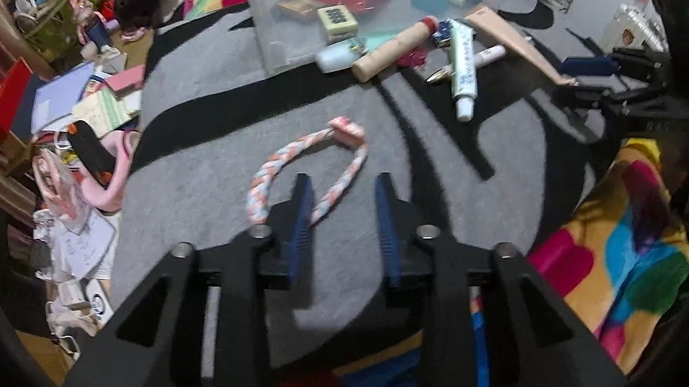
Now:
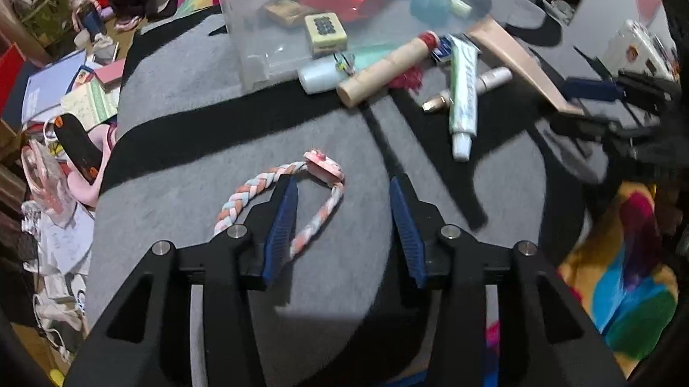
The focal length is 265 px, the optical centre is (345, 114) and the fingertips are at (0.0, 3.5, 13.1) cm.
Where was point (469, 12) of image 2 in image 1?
[464, 0]
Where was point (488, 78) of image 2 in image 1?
[485, 53]
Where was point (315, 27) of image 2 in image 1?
[328, 17]
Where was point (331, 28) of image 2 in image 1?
[342, 17]
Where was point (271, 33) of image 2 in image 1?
[287, 26]
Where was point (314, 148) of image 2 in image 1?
[338, 116]
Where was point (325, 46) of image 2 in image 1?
[337, 34]
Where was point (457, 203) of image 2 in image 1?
[467, 157]
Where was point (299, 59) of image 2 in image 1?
[315, 46]
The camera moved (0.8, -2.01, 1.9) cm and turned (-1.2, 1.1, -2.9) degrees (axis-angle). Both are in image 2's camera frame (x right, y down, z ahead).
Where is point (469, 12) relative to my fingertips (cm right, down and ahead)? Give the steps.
Match in image 1: (464, 0)
Lens distortion: too large to triangulate
Depth ~ 19.3 cm
Right of the camera ~ 10.4 cm
Down from the camera ~ -8.6 cm
From the fingertips = (right, down, depth) - fingertips = (10.4, -8.6, 19.3) - (0.0, 3.5, 13.1) = (10.4, -12.1, 6.2) cm
Between the fingers? no
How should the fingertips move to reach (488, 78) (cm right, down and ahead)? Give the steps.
Match in image 1: (485, 53)
Lens distortion: too large to triangulate
Depth ~ 16.8 cm
Right of the camera ~ 10.2 cm
Down from the camera ~ -2.6 cm
From the fingertips = (right, down, depth) - fingertips = (10.2, -2.6, 16.8) - (0.0, 3.5, 13.1) = (10.2, -6.1, 3.7) cm
Between the fingers? no
